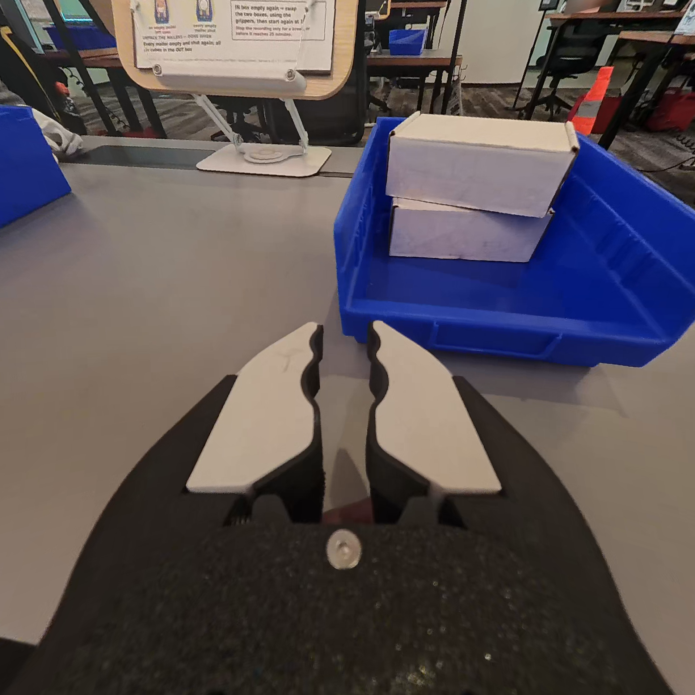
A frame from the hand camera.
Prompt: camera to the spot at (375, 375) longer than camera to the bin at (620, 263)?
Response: no

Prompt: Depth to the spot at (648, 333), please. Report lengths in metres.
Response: The spot at (648, 333) sits about 0.183 metres away.

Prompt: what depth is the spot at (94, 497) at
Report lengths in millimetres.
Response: 166 millimetres from the camera.

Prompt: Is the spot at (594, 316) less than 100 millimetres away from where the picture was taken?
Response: no

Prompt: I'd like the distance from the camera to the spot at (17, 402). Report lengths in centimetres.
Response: Depth: 20.6 centimetres.

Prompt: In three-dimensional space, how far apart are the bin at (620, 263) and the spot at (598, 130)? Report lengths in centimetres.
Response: About 443.0 centimetres.

